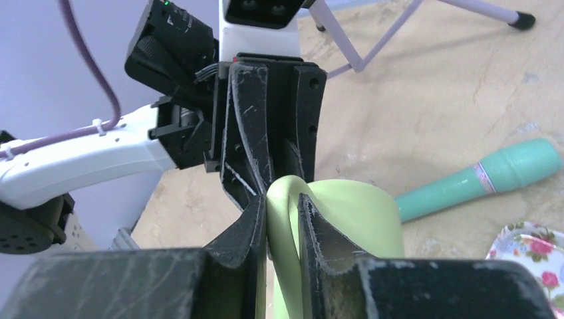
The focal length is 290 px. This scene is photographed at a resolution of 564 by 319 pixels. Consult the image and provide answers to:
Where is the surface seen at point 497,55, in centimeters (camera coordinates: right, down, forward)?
(28.3, -14.6, 38.5)

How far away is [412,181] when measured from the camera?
38.7 cm

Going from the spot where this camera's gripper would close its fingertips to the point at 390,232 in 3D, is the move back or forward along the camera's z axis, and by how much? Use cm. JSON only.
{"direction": "forward", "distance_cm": 2.2}

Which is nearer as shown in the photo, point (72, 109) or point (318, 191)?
point (318, 191)

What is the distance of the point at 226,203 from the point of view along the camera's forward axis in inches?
23.89

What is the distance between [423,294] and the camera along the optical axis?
0.031 m

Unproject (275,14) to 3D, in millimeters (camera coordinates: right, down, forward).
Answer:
(-7, -93, 180)

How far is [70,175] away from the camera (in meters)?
0.298

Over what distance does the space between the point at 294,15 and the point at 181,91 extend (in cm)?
12.1

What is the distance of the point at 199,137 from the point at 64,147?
141mm

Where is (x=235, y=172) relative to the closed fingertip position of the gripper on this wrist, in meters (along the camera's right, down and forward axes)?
(-0.035, -0.020, 0.060)

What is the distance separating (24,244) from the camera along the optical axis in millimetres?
339

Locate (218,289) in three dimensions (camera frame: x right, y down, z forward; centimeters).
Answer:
(-1.0, 1.9, 4.3)

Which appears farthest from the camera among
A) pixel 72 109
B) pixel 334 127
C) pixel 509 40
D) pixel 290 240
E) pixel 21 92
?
pixel 72 109

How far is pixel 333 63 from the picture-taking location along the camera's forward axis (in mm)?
579

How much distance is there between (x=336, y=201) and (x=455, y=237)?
242 millimetres

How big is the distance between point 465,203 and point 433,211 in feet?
0.124

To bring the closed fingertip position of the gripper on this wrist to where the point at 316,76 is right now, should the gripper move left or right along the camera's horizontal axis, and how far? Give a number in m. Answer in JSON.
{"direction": "right", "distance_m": 0.021}

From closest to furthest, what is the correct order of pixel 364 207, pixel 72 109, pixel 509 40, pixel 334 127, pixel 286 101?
pixel 364 207 → pixel 286 101 → pixel 509 40 → pixel 334 127 → pixel 72 109

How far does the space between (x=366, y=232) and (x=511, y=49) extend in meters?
0.381

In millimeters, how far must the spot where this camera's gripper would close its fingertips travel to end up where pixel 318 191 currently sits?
31

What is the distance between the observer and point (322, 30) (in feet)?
2.108

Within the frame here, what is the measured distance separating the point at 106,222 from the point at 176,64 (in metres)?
0.770

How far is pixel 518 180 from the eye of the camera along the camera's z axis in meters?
0.288

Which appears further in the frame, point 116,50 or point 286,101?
point 116,50

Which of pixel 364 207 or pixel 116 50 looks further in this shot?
pixel 116 50

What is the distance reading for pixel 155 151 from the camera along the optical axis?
0.294m
